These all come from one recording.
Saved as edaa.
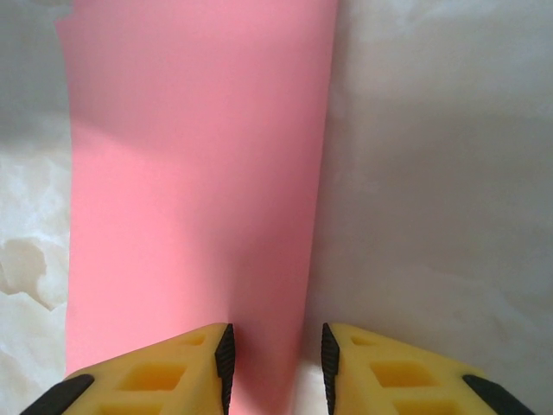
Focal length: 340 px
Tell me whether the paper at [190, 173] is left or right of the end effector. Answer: left
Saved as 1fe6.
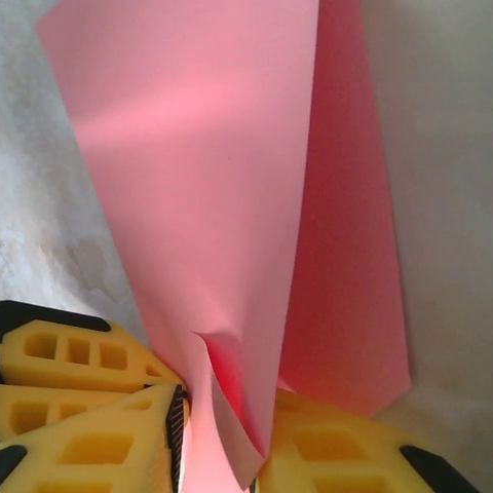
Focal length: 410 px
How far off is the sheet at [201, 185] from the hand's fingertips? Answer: about 2.1 inches
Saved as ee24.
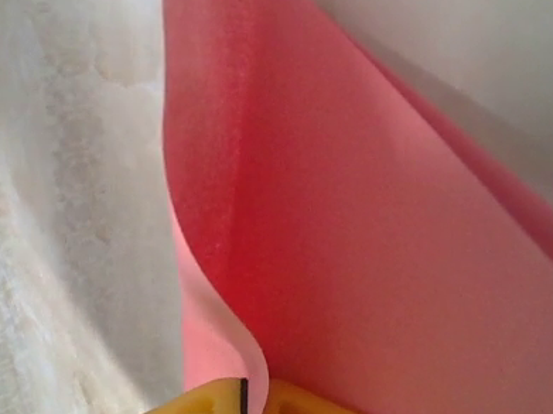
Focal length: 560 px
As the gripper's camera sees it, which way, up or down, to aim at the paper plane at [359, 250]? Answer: up
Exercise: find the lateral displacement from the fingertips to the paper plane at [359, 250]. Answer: right by 0.5 inches
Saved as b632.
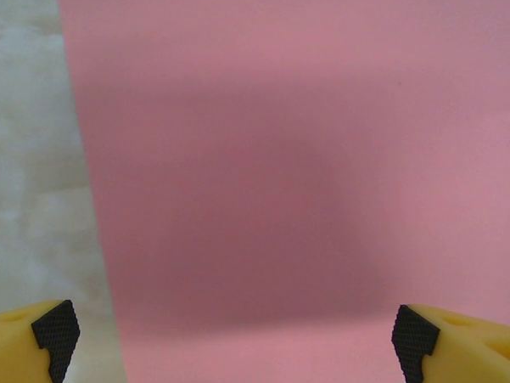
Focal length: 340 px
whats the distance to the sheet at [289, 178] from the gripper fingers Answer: about 2.2 inches
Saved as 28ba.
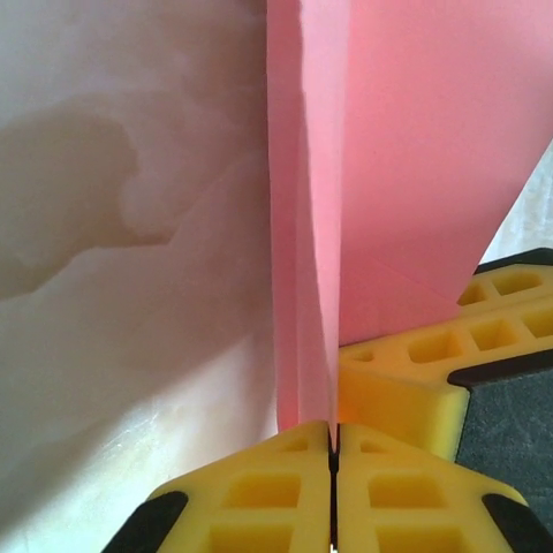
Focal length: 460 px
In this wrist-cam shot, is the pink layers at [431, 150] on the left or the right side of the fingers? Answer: right
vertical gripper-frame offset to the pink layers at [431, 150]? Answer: up by 2.1 inches
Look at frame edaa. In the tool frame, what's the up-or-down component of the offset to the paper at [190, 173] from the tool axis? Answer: up by 1.5 inches
